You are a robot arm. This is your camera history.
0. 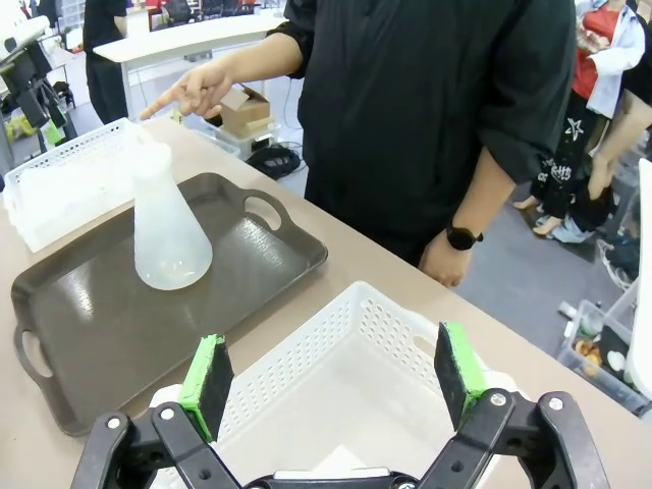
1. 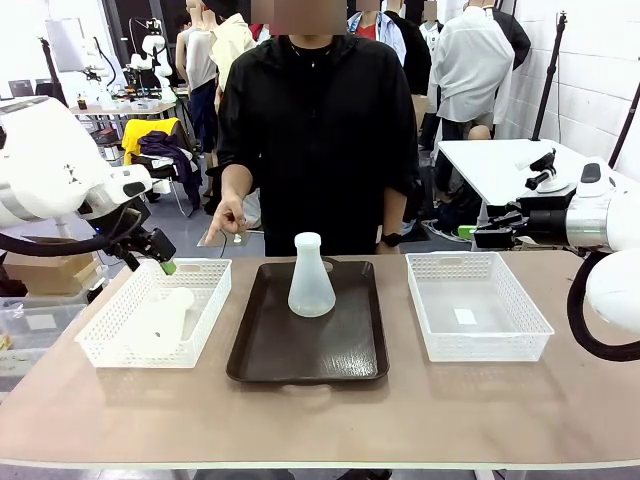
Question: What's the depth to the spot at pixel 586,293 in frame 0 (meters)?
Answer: 1.73 m.

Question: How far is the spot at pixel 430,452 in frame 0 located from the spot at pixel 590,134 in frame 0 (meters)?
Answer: 1.98 m.

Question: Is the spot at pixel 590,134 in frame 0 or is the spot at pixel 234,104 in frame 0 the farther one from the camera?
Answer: The spot at pixel 234,104 in frame 0.

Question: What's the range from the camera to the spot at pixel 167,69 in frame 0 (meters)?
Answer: 3.87 m.

